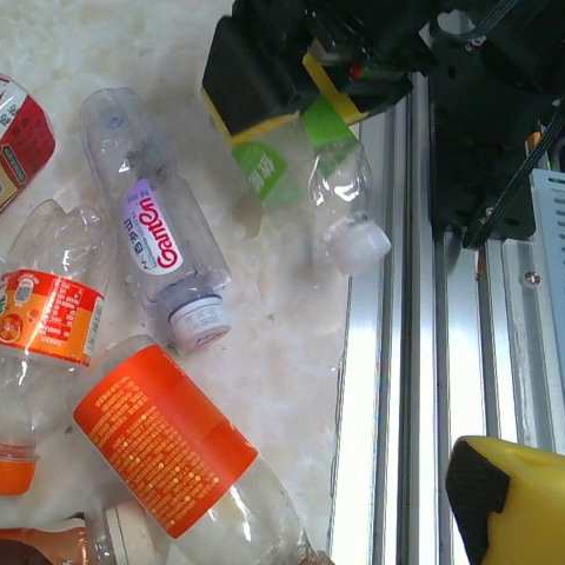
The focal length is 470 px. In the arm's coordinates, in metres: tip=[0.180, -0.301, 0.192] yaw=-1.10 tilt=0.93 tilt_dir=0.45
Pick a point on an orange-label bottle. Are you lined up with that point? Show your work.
Orange-label bottle: at (159, 453)
Where the gripper would land, going straight down: (208, 492)
Error right in the picture ≈ -0.022 m
Error up in the picture ≈ 0.016 m
Picture right, in the arm's axes = (cos(yaw), sin(yaw)) = (cos(-1.10), sin(-1.10)) = (0.454, -0.891)
Picture up, in the arm's axes = (-sin(yaw), cos(yaw)) = (0.891, 0.454)
Move = error right × picture right + error up × picture up = -0.022 × (0.454, -0.891) + 0.016 × (0.891, 0.454) = (0.004, 0.027) m
Target = tip + move = (0.180, -0.301) + (0.004, 0.027) = (0.184, -0.274) m
Length of the move = √(0.004² + 0.027²) = 0.027 m
Lined up (within 0.02 m)? 0.027 ≥ 0.02, so no
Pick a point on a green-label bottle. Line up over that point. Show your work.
Green-label bottle: at (317, 178)
Where the gripper would land, going straight down: (208, 492)
Error right in the picture ≈ 0.056 m
Error up in the picture ≈ 0.154 m
Picture right, in the arm's axes = (cos(yaw), sin(yaw)) = (cos(-1.10), sin(-1.10)) = (0.454, -0.891)
Picture up, in the arm's axes = (-sin(yaw), cos(yaw)) = (0.891, 0.454)
Move = error right × picture right + error up × picture up = 0.056 × (0.454, -0.891) + 0.154 × (0.891, 0.454) = (0.163, 0.020) m
Target = tip + move = (0.180, -0.301) + (0.163, 0.020) = (0.343, -0.281) m
Length of the move = √(0.163² + 0.020²) = 0.164 m
Lined up to begin with (within 0.02 m)? 0.164 ≥ 0.02, so no
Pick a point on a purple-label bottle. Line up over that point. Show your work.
Purple-label bottle: at (154, 234)
Where the gripper would land, going straight down: (208, 492)
Error right in the picture ≈ -0.032 m
Error up in the picture ≈ 0.132 m
Picture right, in the arm's axes = (cos(yaw), sin(yaw)) = (cos(-1.10), sin(-1.10)) = (0.454, -0.891)
Picture up, in the arm's axes = (-sin(yaw), cos(yaw)) = (0.891, 0.454)
Move = error right × picture right + error up × picture up = -0.032 × (0.454, -0.891) + 0.132 × (0.891, 0.454) = (0.103, 0.088) m
Target = tip + move = (0.180, -0.301) + (0.103, 0.088) = (0.283, -0.213) m
Length of the move = √(0.103² + 0.088²) = 0.135 m
Lined up to begin with (within 0.02 m)? 0.135 ≥ 0.02, so no
